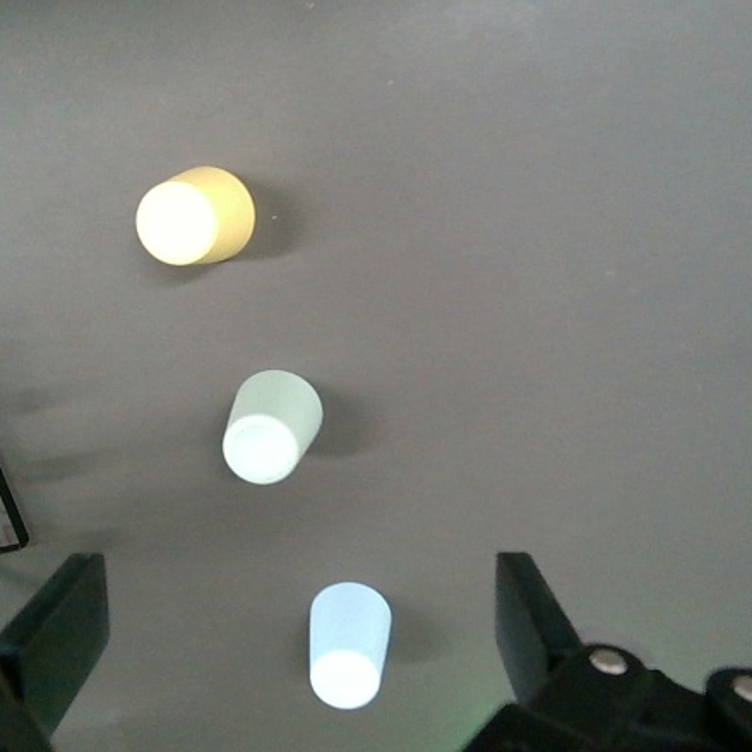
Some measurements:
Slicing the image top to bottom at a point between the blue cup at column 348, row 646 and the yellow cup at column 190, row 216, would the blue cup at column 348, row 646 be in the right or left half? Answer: Right.
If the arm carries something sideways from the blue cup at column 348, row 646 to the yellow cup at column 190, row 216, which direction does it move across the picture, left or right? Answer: Left.
